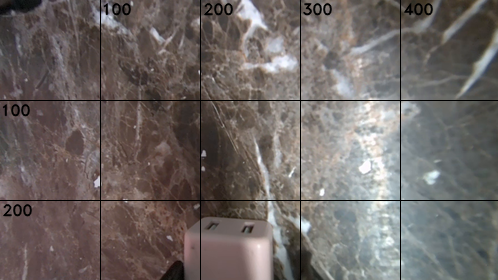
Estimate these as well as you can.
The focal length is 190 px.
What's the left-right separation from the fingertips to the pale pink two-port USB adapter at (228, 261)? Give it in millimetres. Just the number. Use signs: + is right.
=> -5
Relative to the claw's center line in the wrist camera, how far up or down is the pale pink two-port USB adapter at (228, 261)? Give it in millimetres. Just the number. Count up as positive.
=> 17
